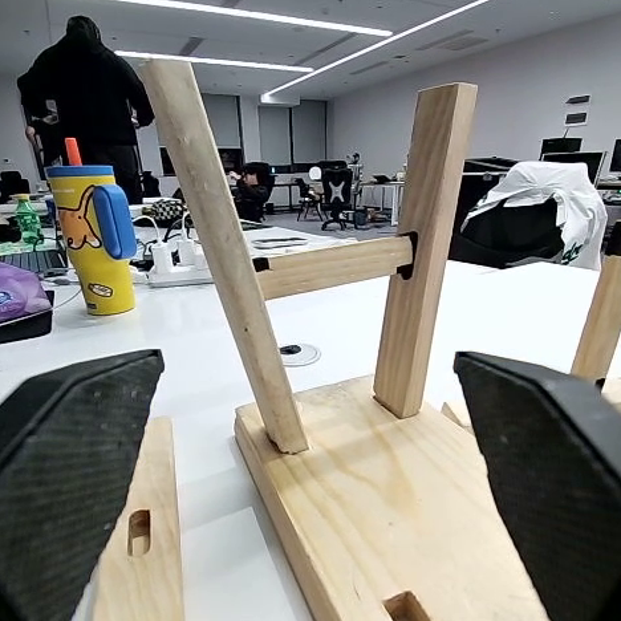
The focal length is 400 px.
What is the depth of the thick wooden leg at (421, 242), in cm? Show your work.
Physical size ~ 20.4 cm
Opposite edges: (391, 411), (449, 85)
Size in pixels = sqrt((449 - 391)**2 + (411 - 85)**2) = 331 px
Depth = focal length * physical size / size in pixels = 400 * 20.4 / 331 = 24.7 cm
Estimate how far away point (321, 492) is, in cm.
21.5
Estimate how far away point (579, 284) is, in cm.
65.6
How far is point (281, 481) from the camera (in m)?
0.224
